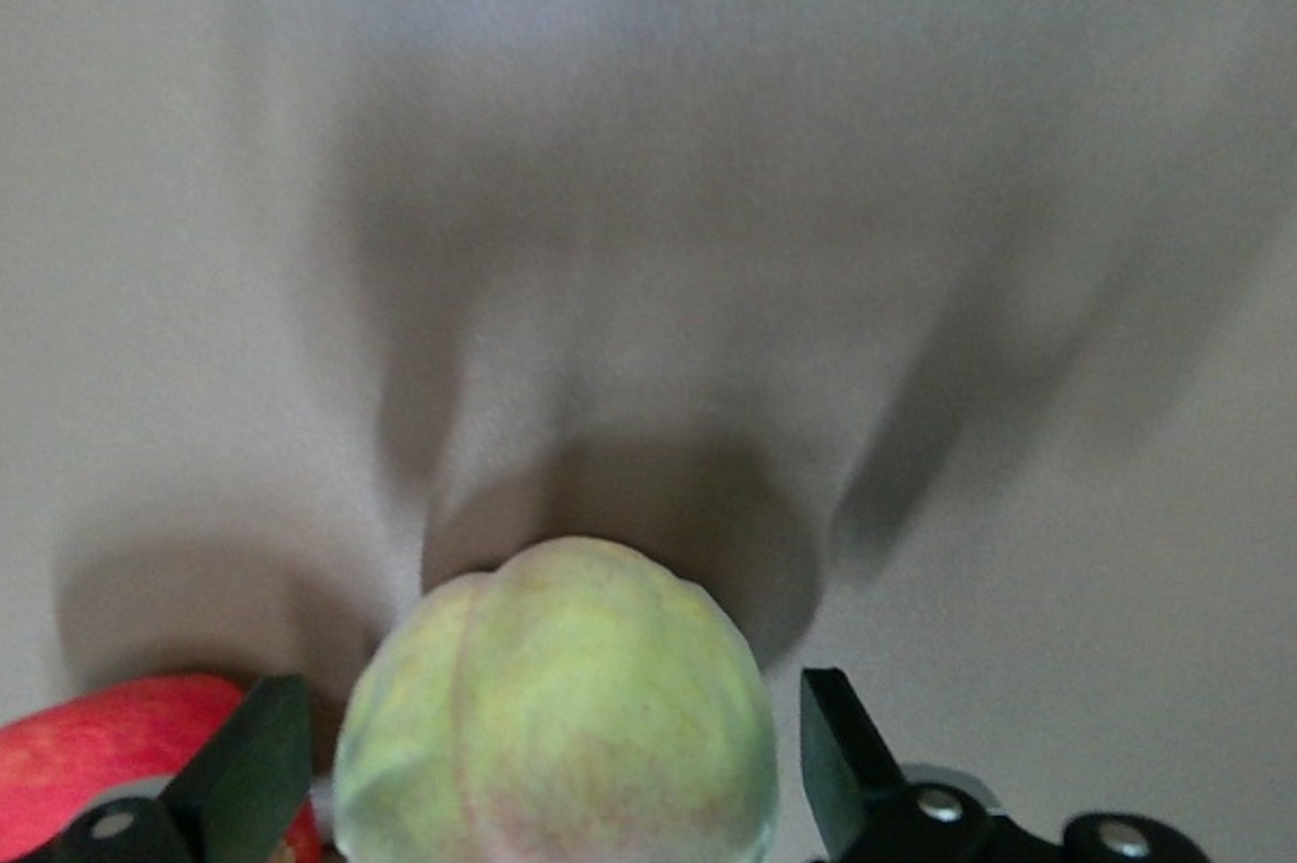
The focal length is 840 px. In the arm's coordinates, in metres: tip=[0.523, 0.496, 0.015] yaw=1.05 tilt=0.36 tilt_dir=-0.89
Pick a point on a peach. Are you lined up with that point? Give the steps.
Peach: pixel (553, 728)
Going straight down, the gripper lands at: (569, 636)
Error right in the image ~ 0.007 m
Error up in the image ~ 0.022 m (measured parallel to the ground, though from here the point appears below the landing spot)
Image right, in the arm's axes = (cos(yaw), sin(yaw)) = (cos(1.05), sin(1.05)) = (0.498, 0.867)
Image up, in the arm's axes = (-sin(yaw), cos(yaw)) = (-0.867, 0.498)
Move = error right * image right + error up * image up = 0.007 * (0.498, 0.867) + 0.022 * (-0.867, 0.498) = (-0.016, 0.017) m
Goal = tip + move = (0.523, 0.496) + (-0.016, 0.017) = (0.507, 0.513) m
Distance to move = sqrt((-0.016)**2 + 0.017**2) = 0.023 m
Lined up (within 0.02 m)? 0.023 >= 0.02, so no
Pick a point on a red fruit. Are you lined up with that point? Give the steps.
Red fruit: pixel (67, 779)
Going straight down, the gripper lands at: (569, 636)
Error right in the image ~ -0.084 m
Error up in the image ~ -0.003 m
Image right, in the arm's axes = (cos(yaw), sin(yaw)) = (cos(1.05), sin(1.05)) = (0.498, 0.867)
Image up, in the arm's axes = (-sin(yaw), cos(yaw)) = (-0.867, 0.498)
Move = error right * image right + error up * image up = -0.084 * (0.498, 0.867) + (-0.003) * (-0.867, 0.498) = (-0.039, -0.074) m
Goal = tip + move = (0.523, 0.496) + (-0.039, -0.074) = (0.484, 0.422) m
Distance to move = sqrt((-0.039)**2 + (-0.074)**2) = 0.084 m
Lined up (within 0.02 m)? 0.084 >= 0.02, so no
